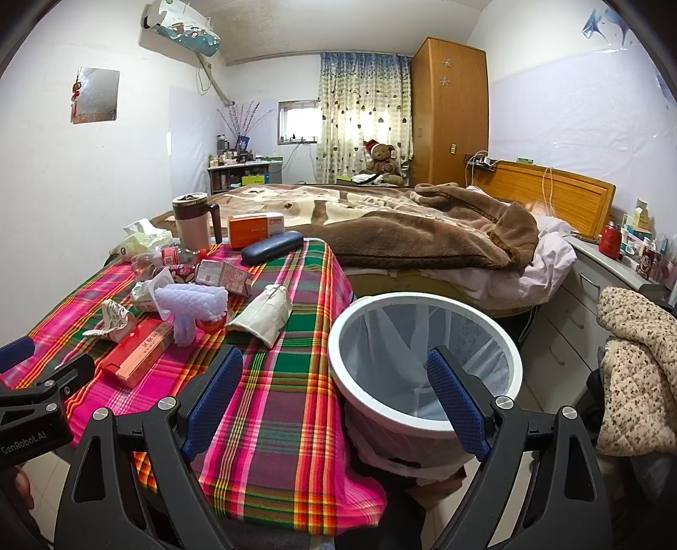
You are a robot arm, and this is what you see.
How far into the scene is the point at <224, 253>, counting from the camera?
Answer: About 0.54 m from the camera.
What's the spatial distance between the point at <224, 253> and the point at <247, 74>?
Answer: It's about 2.97 m.
Along the optical axis, what's the offset from the point at <228, 464> to the point at <247, 74>?
Answer: Roughly 2.06 m farther from the camera.
Distance of the point at <319, 482> from the lens?
Answer: About 0.15 m from the camera.
